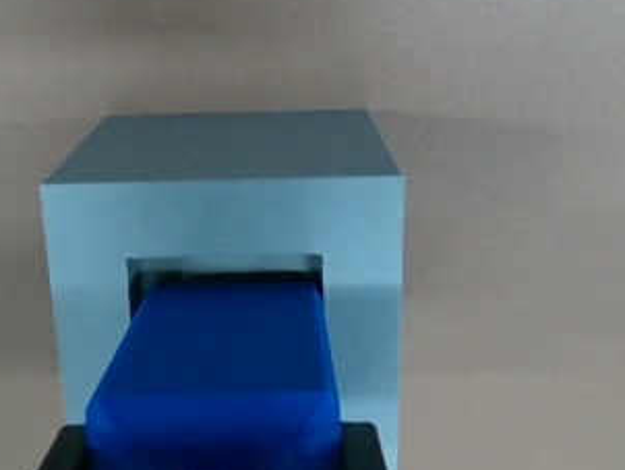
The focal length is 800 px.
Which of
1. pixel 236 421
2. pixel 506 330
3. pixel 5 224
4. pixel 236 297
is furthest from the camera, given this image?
pixel 506 330

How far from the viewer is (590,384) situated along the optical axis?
1.022 feet

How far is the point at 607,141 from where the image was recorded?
27.9cm

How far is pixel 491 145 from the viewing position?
27.8cm

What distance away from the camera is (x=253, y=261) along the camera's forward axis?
0.207 meters

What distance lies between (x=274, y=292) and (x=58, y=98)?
11.7 cm

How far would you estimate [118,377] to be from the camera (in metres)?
0.160

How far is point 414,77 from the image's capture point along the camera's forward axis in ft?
0.880

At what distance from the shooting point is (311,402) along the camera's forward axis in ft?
0.500

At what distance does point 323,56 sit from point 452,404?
0.464 feet

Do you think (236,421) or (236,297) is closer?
(236,421)

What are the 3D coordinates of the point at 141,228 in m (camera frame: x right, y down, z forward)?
(-0.043, -0.002, 0.200)

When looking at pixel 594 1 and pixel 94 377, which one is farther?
pixel 594 1

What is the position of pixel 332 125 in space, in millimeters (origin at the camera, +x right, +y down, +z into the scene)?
(6, -35, 253)

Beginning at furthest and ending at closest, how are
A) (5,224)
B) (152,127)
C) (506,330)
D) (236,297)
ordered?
(506,330) > (5,224) > (152,127) > (236,297)

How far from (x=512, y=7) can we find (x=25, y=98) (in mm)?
166

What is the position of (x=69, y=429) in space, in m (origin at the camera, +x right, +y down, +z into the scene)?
(-0.045, 0.036, 0.148)

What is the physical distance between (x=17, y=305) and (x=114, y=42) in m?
0.104

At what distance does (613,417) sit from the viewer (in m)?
0.317

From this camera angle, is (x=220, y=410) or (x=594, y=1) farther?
(x=594, y=1)

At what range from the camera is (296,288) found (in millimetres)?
203

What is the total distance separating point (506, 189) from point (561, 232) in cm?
2.7

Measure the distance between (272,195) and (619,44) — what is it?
0.143 m
